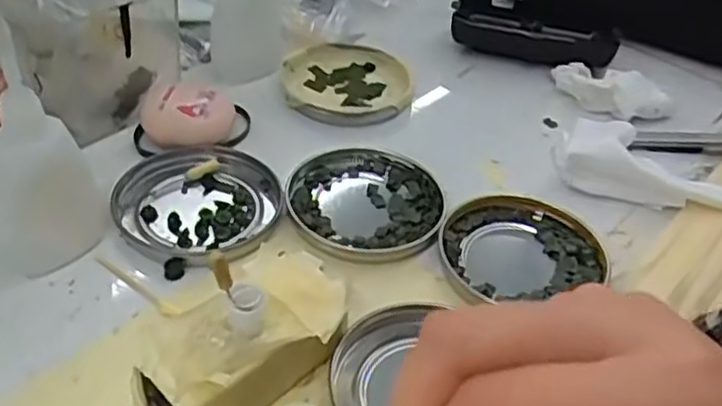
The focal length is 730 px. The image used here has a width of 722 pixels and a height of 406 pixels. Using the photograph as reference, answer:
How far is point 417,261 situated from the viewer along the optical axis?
346mm

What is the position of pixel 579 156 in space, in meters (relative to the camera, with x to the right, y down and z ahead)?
(0.116, -0.025, 0.390)

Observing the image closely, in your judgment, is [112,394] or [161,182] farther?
[161,182]

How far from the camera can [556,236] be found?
0.36 metres

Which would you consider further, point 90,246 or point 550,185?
point 550,185

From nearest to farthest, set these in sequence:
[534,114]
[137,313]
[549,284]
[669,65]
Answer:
[137,313], [549,284], [534,114], [669,65]

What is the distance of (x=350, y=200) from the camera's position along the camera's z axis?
377 mm

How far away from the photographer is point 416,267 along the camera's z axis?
34.5 centimetres

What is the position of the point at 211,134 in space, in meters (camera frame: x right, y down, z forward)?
(-0.079, -0.036, 0.386)

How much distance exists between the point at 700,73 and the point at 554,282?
0.872 ft

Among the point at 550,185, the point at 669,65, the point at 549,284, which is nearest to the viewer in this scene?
the point at 549,284

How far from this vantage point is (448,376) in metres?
0.16

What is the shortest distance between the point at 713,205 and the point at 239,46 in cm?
28.9

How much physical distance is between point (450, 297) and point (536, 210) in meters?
0.08

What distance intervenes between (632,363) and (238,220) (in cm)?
23.5

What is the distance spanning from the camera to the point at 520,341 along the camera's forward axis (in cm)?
16.1

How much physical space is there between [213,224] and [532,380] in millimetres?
226

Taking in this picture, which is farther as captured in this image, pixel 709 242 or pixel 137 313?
pixel 709 242

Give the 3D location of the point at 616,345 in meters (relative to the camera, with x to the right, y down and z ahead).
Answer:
(0.055, 0.031, 0.158)

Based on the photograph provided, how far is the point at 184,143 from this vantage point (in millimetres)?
385

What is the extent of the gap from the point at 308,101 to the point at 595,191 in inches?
6.81

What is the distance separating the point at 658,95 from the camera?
460 millimetres

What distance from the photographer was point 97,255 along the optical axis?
1.090ft
